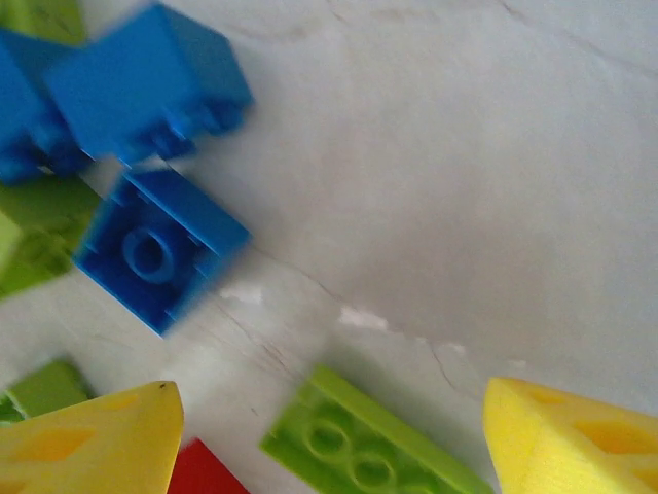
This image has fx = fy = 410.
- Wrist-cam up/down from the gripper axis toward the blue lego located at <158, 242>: Up
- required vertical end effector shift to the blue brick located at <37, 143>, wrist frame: Up: 53mm
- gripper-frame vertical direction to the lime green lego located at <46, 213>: Up
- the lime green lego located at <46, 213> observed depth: 108mm
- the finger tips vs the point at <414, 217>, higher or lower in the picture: Lower
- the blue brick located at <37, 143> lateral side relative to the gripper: Left
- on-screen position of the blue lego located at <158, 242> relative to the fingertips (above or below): Above
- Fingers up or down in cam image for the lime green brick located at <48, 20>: Up
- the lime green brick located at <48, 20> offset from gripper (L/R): Left: 72mm
